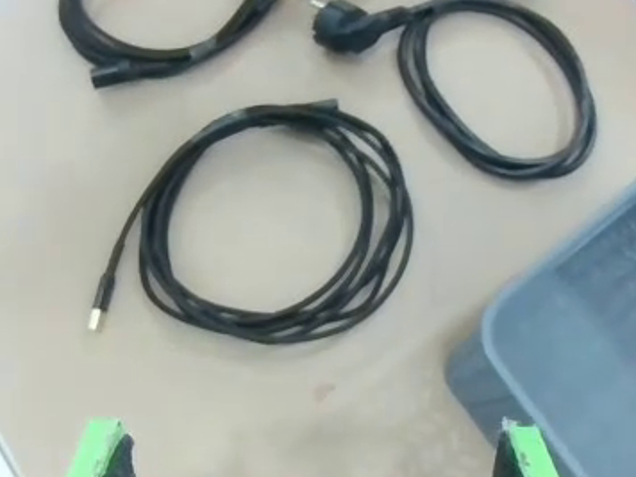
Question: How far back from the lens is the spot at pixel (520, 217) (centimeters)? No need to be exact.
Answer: 43 cm

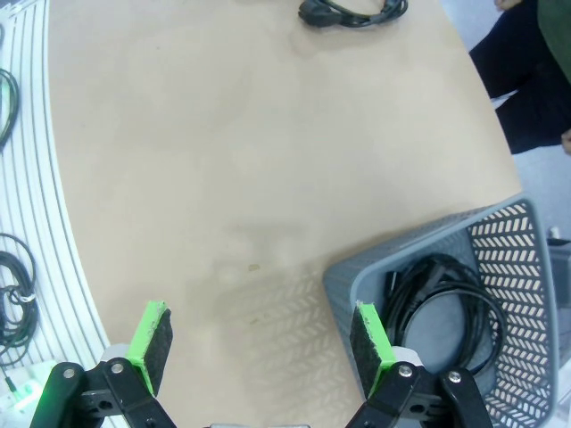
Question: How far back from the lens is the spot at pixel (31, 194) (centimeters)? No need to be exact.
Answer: 45 cm

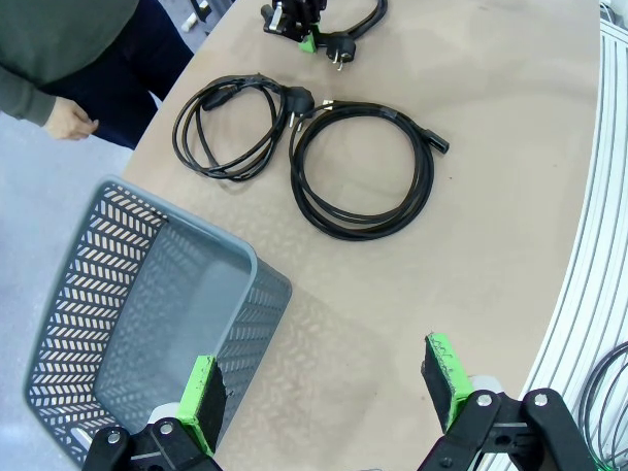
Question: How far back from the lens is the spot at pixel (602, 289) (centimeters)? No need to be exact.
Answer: 33 cm

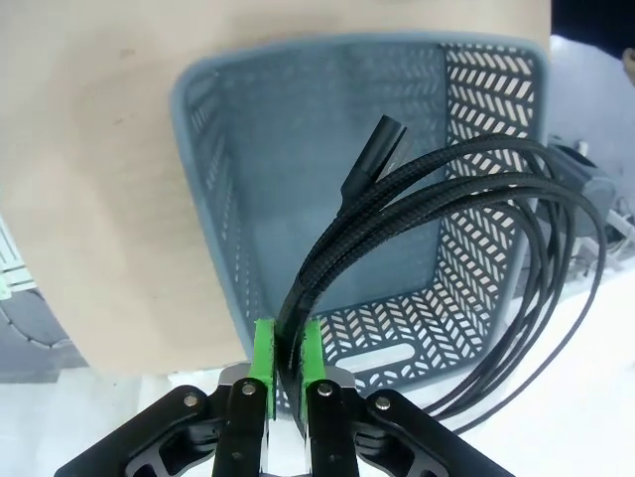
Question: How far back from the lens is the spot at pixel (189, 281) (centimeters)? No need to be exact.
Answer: 36 cm

